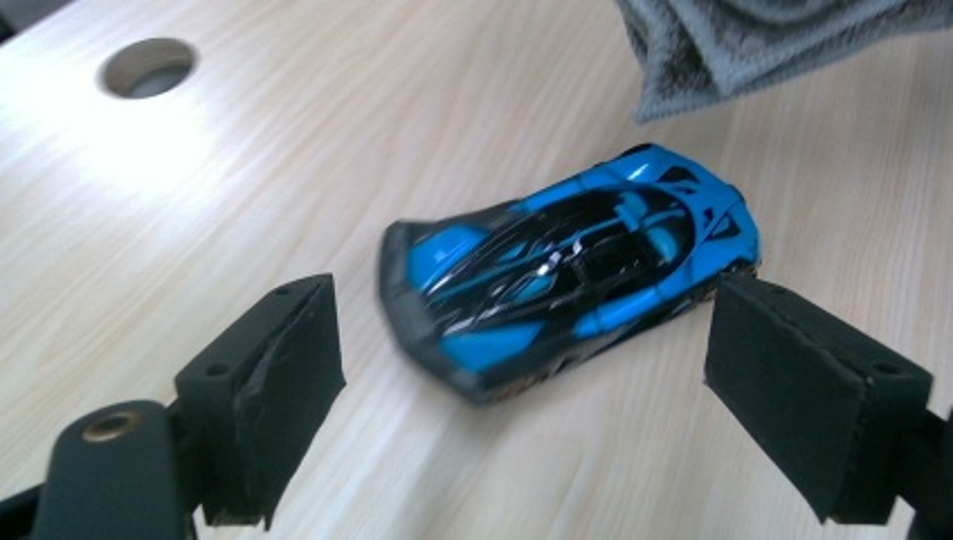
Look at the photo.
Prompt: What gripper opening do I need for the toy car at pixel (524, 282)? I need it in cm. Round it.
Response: 6 centimeters

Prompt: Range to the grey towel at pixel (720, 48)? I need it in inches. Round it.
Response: 5 inches

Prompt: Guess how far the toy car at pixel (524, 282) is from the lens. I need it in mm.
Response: 166 millimeters

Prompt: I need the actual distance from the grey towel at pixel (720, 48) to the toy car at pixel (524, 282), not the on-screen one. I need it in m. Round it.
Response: 0.09 meters

